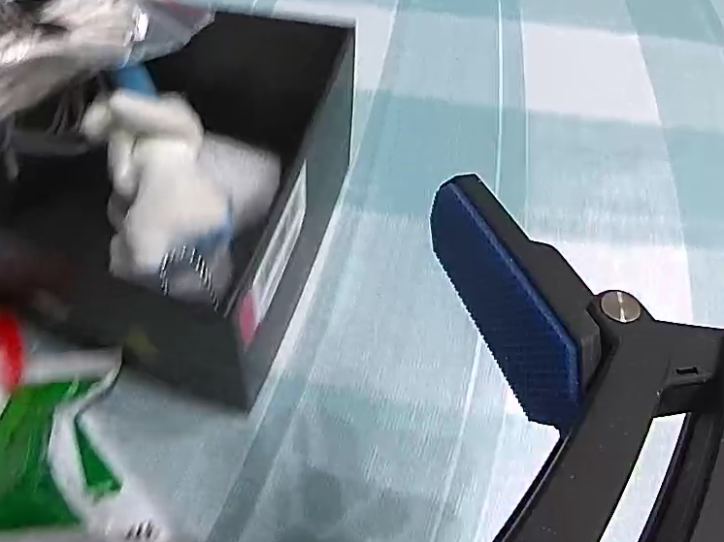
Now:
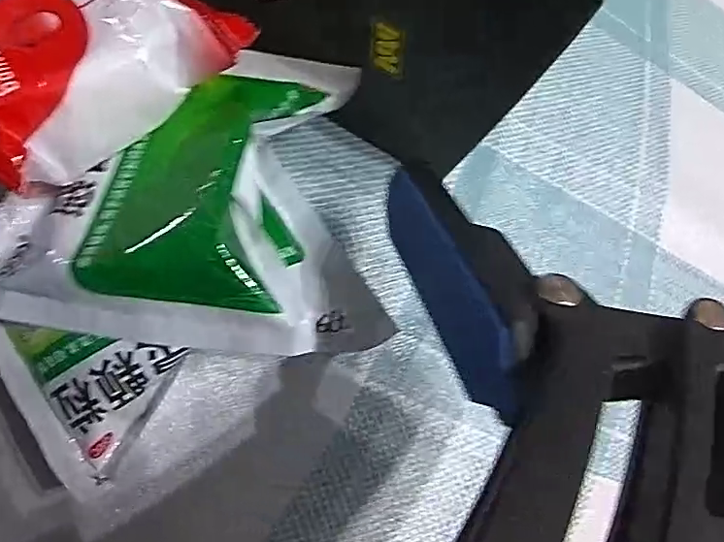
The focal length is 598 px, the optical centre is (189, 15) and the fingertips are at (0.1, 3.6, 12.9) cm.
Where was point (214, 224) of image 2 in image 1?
[38, 481]
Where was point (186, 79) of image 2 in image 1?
[4, 390]
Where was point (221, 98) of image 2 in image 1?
[30, 397]
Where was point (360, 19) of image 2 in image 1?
[117, 325]
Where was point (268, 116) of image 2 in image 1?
[62, 403]
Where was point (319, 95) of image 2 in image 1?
[93, 382]
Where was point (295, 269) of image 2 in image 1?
[114, 495]
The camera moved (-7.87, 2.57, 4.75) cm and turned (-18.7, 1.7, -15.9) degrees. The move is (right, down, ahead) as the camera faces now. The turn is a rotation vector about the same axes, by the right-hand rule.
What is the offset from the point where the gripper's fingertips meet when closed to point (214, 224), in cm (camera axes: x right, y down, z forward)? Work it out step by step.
Match in image 1: (38, 481)
Lens distortion: too large to triangulate
Depth by eye: about 9.9 cm
Right of the camera: about 0.4 cm
Down from the camera: about 3.6 cm
From the fingertips = (right, down, depth) - fingertips = (0.4, 3.6, 9.9) - (0.1, 3.6, 12.9) = (0.3, 0.0, -3.0) cm
Between the fingers? maybe
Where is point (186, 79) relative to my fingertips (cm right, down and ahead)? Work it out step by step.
Match in image 1: (4, 390)
Lens distortion: too large to triangulate
Depth by eye: about 11.6 cm
Right of the camera = (x - centre x) * depth / focal length = (186 - 189) * 11.6 / 598 = -0.1 cm
Down from the camera = (y - centre y) * depth / focal length = (79 - 15) * 11.6 / 598 = 1.2 cm
From the fingertips = (right, down, depth) - fingertips = (-0.1, 1.2, 11.6) - (0.1, 3.6, 12.9) = (-0.2, -2.4, -1.3) cm
Between the fingers? no
